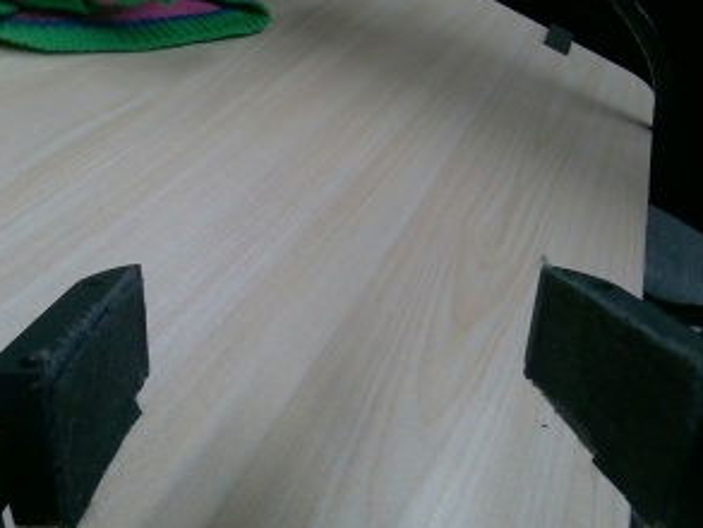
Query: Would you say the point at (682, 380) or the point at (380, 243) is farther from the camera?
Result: the point at (380, 243)
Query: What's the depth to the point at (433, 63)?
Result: 0.330m
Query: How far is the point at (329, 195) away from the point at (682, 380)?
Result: 0.161m
